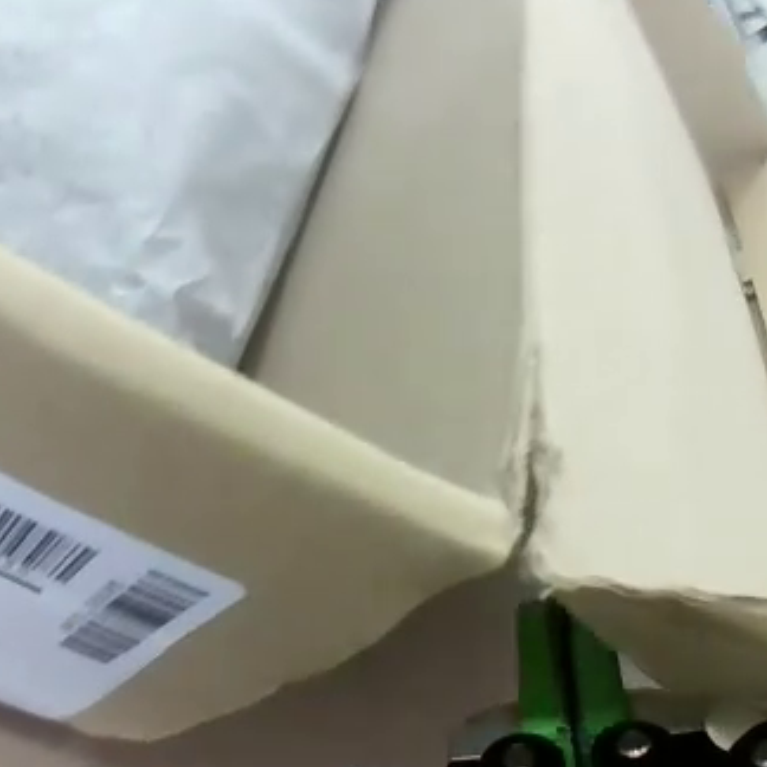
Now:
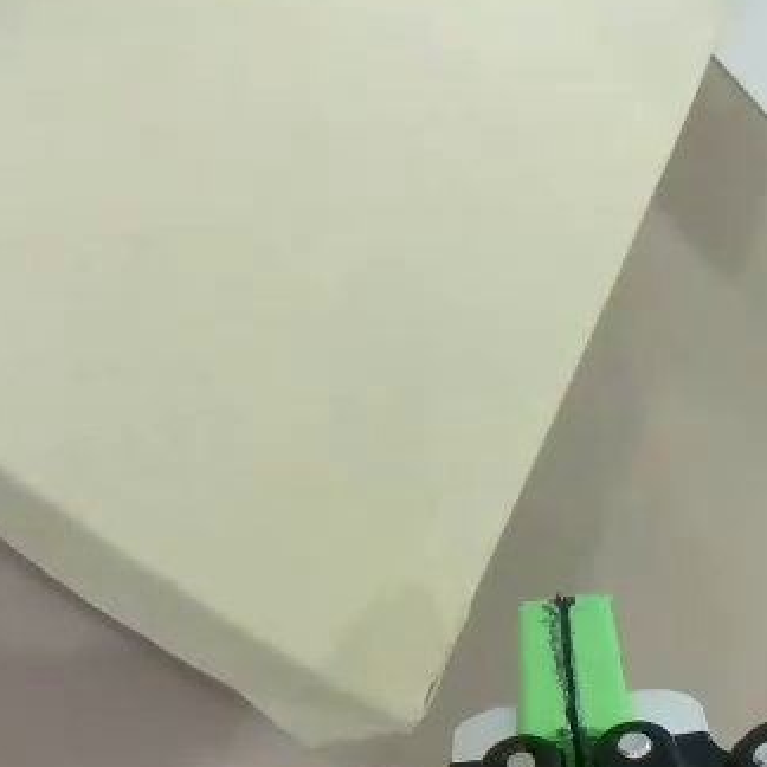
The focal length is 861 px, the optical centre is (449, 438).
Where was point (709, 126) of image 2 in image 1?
hidden
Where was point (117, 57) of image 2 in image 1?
out of view
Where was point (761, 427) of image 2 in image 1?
hidden
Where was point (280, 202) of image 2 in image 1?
out of view
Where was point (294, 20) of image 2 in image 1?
out of view
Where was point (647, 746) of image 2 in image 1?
on the gripper
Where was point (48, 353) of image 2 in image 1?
out of view
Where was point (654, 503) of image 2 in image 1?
hidden
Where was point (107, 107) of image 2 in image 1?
out of view
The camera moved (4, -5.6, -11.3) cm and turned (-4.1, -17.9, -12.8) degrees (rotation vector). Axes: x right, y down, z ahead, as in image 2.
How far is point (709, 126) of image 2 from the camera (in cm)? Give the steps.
In image 1: hidden, so can't triangulate
Depth by eye ~ 50.8 cm
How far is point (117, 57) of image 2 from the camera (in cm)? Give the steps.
In image 1: out of view, so can't triangulate
Depth by eye ~ 18.1 cm
